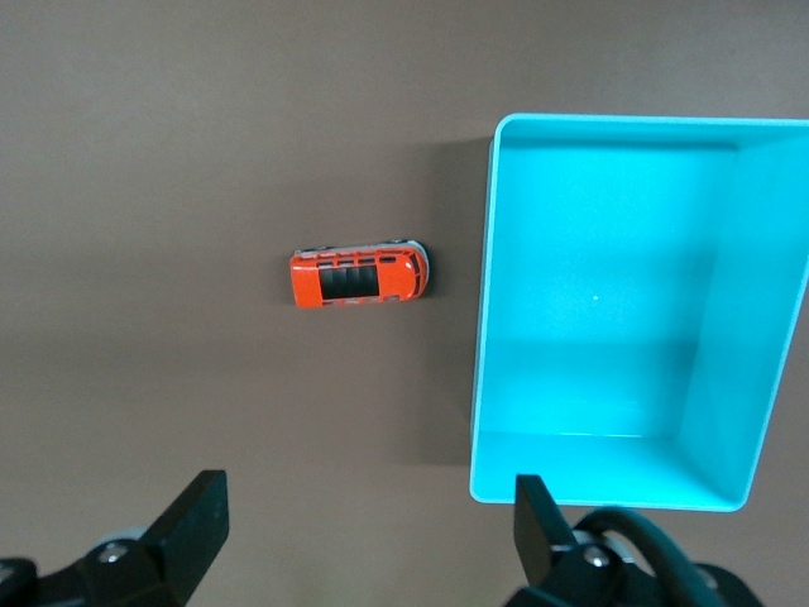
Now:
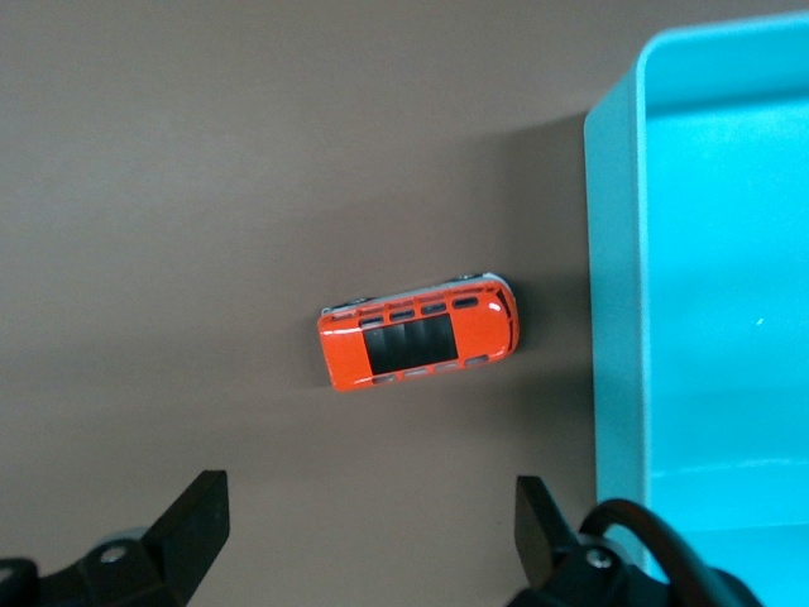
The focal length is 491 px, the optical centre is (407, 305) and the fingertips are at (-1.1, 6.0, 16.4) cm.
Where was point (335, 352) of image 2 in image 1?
[299, 282]
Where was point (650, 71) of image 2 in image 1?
[506, 132]
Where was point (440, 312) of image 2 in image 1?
[370, 264]
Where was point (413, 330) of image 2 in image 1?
[352, 274]
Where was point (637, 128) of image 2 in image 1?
[493, 170]
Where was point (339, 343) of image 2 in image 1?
[302, 276]
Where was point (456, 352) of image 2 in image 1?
[378, 291]
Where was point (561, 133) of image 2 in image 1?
[474, 149]
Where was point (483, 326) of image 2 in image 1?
[397, 277]
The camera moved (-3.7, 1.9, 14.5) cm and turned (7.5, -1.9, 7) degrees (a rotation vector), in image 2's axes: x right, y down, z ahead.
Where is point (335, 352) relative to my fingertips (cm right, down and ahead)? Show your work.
Match in image 1: (299, 282)
Lens distortion: small
With the camera's turn undone = (299, 282) rotated by (-7.5, 1.9, -7) degrees = (317, 359)
Shift in x = 317 - 335 = -18 px
Pixels from centre = 317 - 407 = -90 px
Depth = (focal length * move right - pixels from centre * move ahead) / shift = (491 * (-3.7) - (-90) * 14.5) / (-18) = (-1816.7 - (-1305)) / (-18) = -511.7 / (-18) = 28.4 cm
Right of the camera = (x - centre x) * depth / focal length = (335 - 407) * 28.4 / 491 = -4.2 cm
Down from the camera = (y - centre y) * depth / focal length = (352 - 305) * 28.4 / 491 = 2.7 cm
From the fingertips = (right, down, depth) - fingertips = (-4.2, 2.7, 28.4) - (-1.1, 6.0, 16.4) = (-3.1, -3.3, 12.0) cm
Between the fingers? no
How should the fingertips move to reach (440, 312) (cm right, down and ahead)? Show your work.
Match in image 1: (370, 264)
Lens distortion: small
With the camera's turn undone = (370, 264) rotated by (-7.5, 1.9, -7) degrees = (386, 332)
Shift in x = 386 - 440 = -54 px
Pixels from centre = 386 - 407 = -21 px
Depth = (focal length * move right - pixels from centre * move ahead) / shift = (491 * (-3.7) - (-21) * 14.5) / (-54) = (-1816.7 - (-304.5)) / (-54) = -1512.2 / (-54) = 28.0 cm
Right of the camera = (x - centre x) * depth / focal length = (440 - 407) * 28.0 / 491 = 1.9 cm
Down from the camera = (y - centre y) * depth / focal length = (312 - 305) * 28.0 / 491 = 0.4 cm
From the fingertips = (right, down, depth) - fingertips = (1.9, 0.4, 28.0) - (-1.1, 6.0, 16.4) = (3.0, -5.6, 11.6) cm
Between the fingers? no
